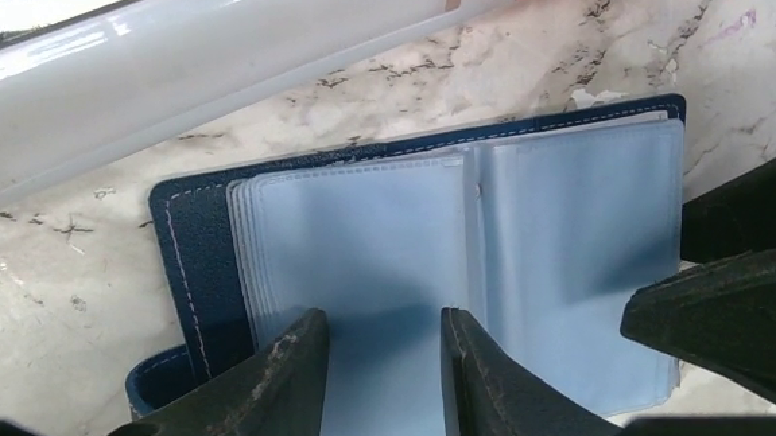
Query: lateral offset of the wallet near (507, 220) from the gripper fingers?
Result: 33 millimetres to the right, more or less.
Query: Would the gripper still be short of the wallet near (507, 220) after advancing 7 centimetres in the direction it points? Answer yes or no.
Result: No
